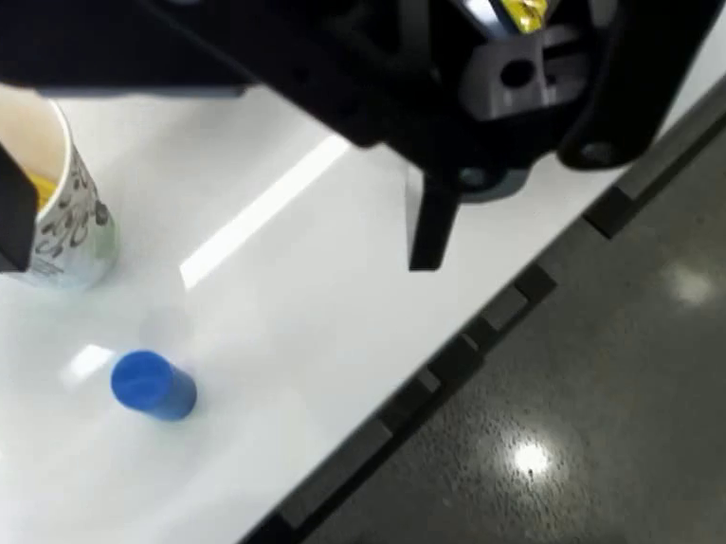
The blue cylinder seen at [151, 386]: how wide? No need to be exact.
My estimate is 28 mm.
